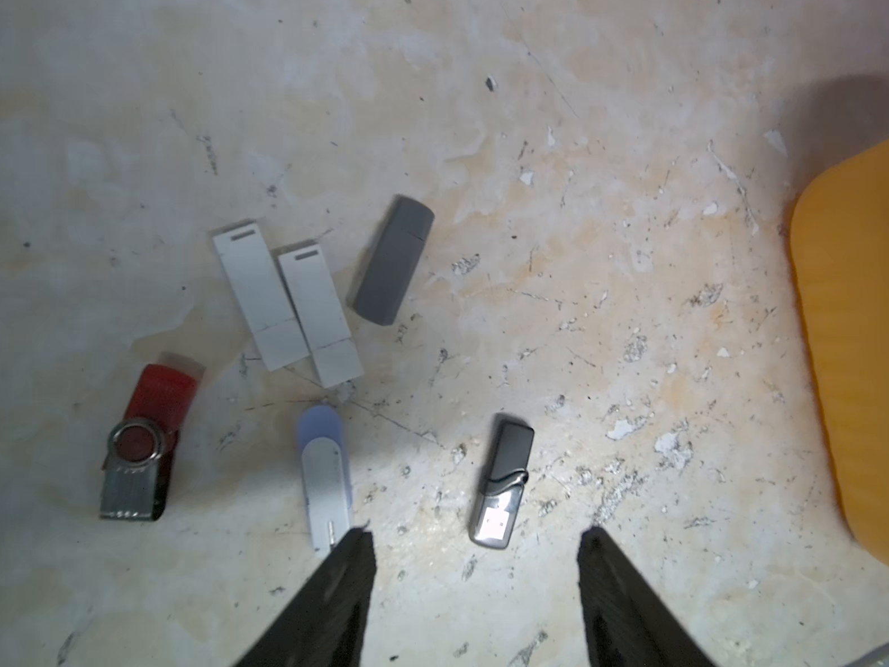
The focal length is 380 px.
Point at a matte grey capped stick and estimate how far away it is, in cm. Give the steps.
Position in the image: (394, 260)
Opposite edges: (369, 320), (418, 202)
Span in the image = √((418 - 369)² + (320 - 202)²) = 128 px
Physical span ≈ 5.5 cm
Depth = focal length × physical span / span in the image = 380 × 5.5 / 128 = 16.3 cm
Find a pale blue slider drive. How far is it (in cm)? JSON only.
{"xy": [323, 471], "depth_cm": 15.6}
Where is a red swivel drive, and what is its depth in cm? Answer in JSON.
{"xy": [144, 437], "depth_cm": 14.2}
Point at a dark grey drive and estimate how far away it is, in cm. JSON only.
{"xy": [500, 480], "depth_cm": 17.3}
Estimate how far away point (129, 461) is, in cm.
14.1
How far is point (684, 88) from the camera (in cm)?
21.4
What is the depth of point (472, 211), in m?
0.18
